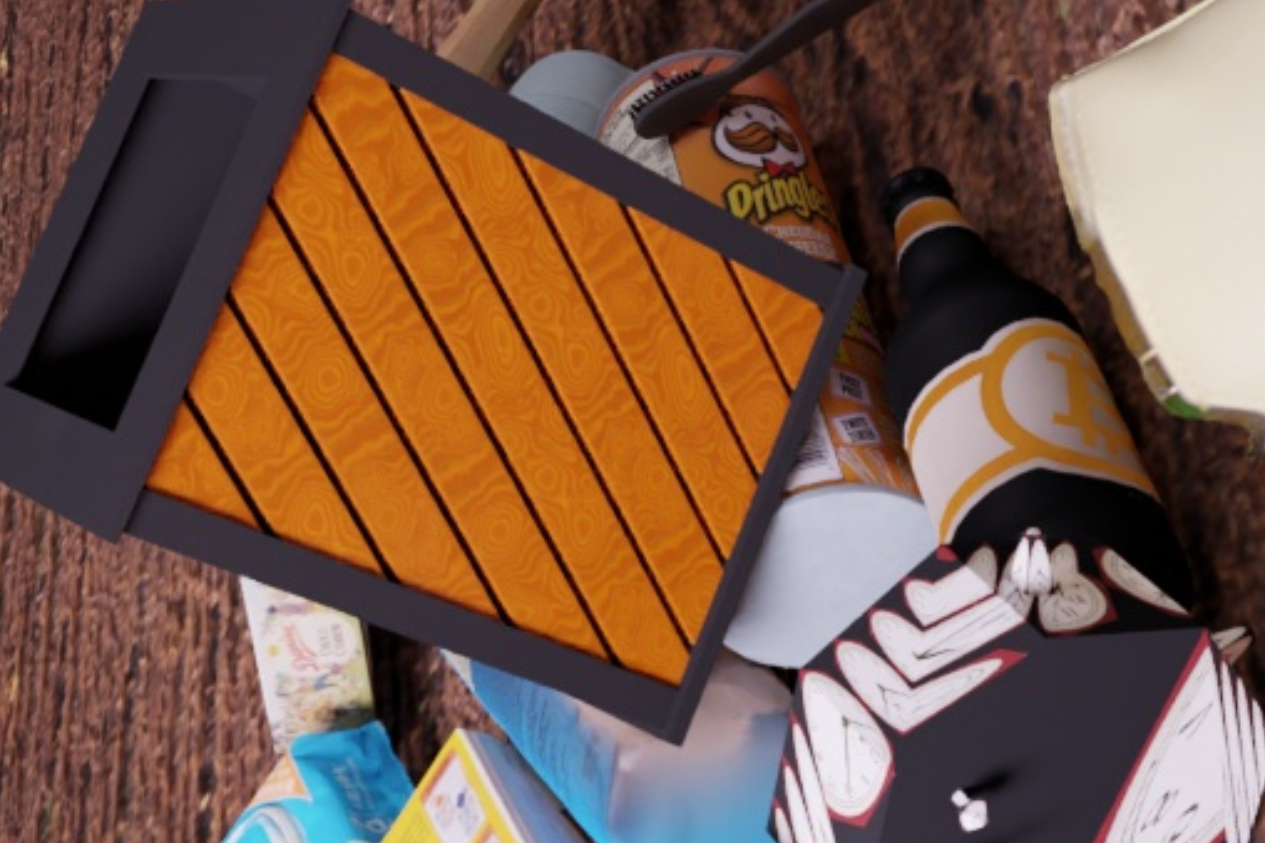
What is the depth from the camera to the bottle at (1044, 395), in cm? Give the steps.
Edge pixels: (900, 175), (1186, 609)
Real size across the line of sight ~ 14.8 cm
Size in the image = sqrt((1186 - 900)**2 + (609 - 175)**2) = 520 px
Focal length ~ 2280 px
Distance = focal length * real size / size in the image = 2280 * 14.8 / 520 = 64.9 cm
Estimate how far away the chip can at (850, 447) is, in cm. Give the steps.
Edge pixels: (687, 50), (835, 638)
Real size across the line of sight ~ 19.5 cm
Size in the image = sqrt((835 - 687)**2 + (638 - 50)**2) = 606 px
Distance = focal length * real size / size in the image = 2280 * 19.5 / 606 = 73.4 cm
